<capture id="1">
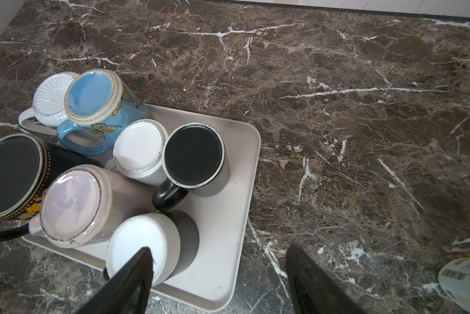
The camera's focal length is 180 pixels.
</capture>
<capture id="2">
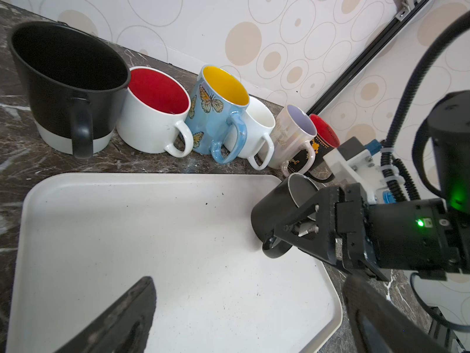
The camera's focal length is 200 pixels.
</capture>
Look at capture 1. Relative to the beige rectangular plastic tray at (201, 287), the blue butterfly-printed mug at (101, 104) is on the left in the image.
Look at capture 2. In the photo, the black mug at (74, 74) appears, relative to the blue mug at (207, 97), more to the left.
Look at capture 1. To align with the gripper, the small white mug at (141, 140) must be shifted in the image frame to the right.
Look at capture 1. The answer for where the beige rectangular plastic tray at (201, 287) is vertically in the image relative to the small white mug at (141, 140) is down.
